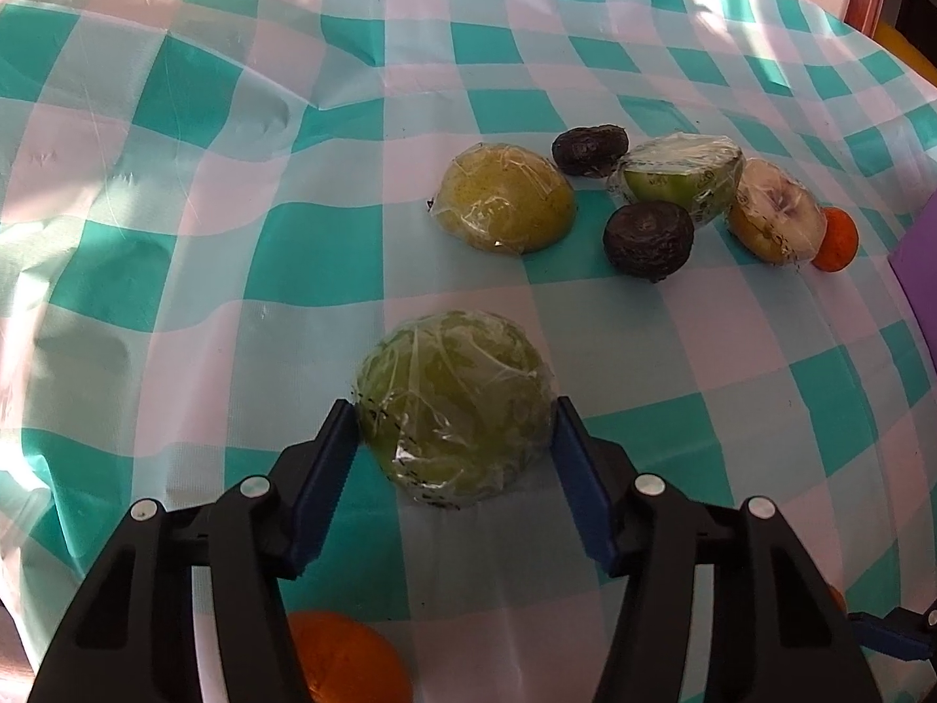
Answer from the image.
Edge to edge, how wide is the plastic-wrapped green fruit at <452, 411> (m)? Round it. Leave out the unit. 0.05
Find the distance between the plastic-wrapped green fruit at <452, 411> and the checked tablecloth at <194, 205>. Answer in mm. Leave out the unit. 179
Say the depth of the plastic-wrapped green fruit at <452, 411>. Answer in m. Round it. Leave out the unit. 0.10
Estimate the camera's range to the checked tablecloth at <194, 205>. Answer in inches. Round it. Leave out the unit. 7
